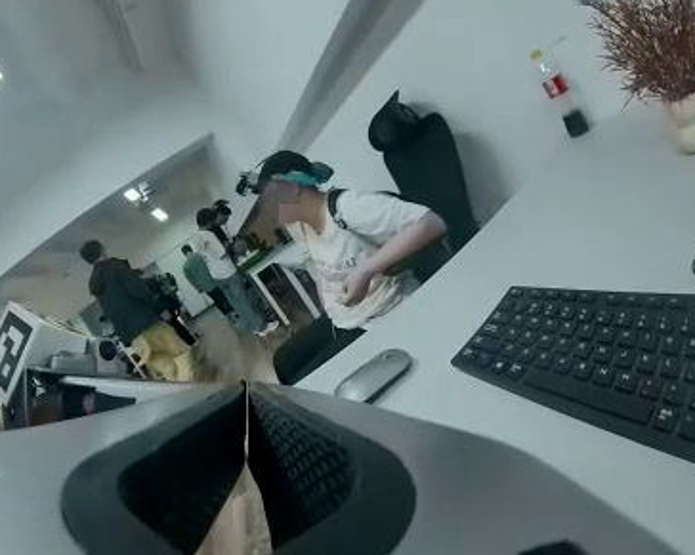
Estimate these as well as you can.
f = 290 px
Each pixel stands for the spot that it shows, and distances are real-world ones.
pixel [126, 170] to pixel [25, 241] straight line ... 127.0 cm
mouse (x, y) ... [371, 372]
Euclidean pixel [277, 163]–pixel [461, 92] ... 67.6 cm
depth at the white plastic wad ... white plastic wad not found
